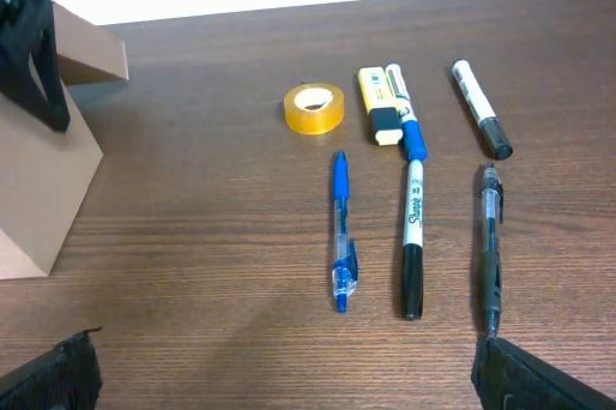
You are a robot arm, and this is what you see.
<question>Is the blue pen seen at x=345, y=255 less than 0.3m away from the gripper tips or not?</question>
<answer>yes</answer>
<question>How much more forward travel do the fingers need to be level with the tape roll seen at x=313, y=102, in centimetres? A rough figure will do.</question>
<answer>29</answer>
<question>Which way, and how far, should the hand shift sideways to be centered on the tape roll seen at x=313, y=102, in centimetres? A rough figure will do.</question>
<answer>right 2</answer>
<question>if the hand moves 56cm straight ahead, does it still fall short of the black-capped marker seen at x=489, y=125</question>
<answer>no</answer>
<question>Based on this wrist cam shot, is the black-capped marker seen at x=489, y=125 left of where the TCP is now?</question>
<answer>no</answer>
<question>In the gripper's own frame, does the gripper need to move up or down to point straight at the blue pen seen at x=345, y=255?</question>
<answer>down</answer>
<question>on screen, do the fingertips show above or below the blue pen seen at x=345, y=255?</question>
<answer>below</answer>
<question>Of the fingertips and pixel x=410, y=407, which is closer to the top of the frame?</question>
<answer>the fingertips</answer>
